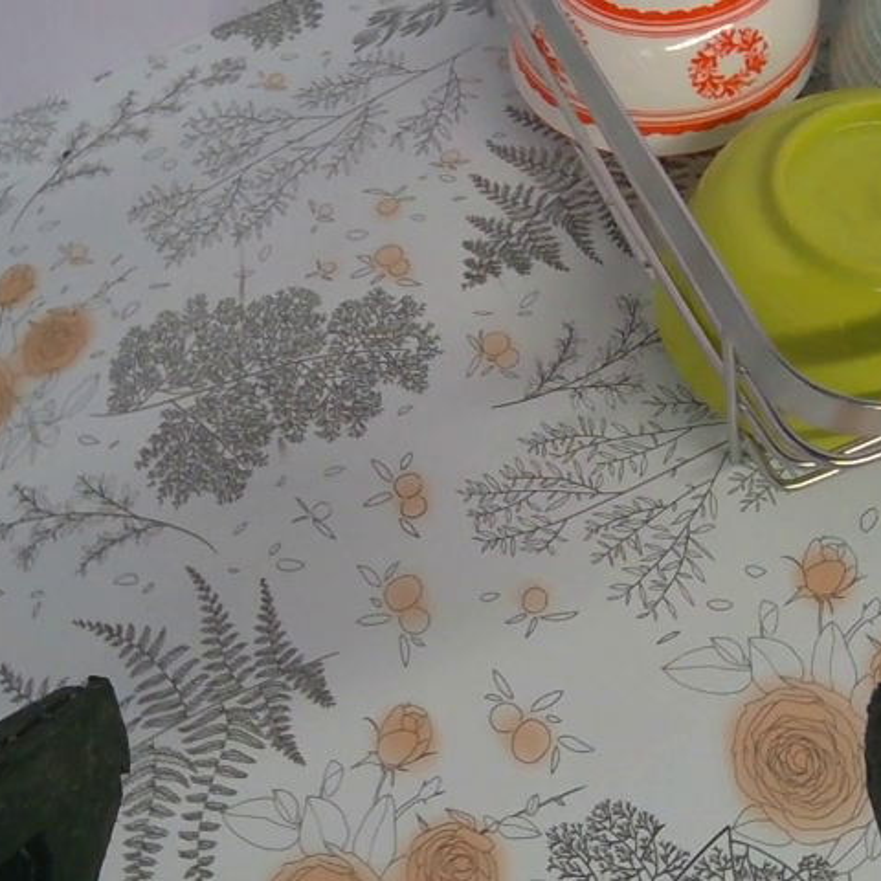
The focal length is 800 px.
**Question:** How far ahead, along the approach direction, is the yellow-green bowl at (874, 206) from the gripper fingers? Use a full sentence.
**Answer:** Moving straight along its axis, the tool tip reaches the level of the yellow-green bowl after 5.5 inches.

**Question:** In this picture, the yellow-green bowl is left of the gripper or right? Use a full sentence.
**Answer:** In this image, the yellow-green bowl sits on the gripper's right.

**Question:** Compute the up-down displacement of the yellow-green bowl from the gripper's pointing axis in the gripper frame. Use a full sentence.
**Answer:** According to the wrist camera, the yellow-green bowl sits relative to the claw's center line at 1.6 inches up.

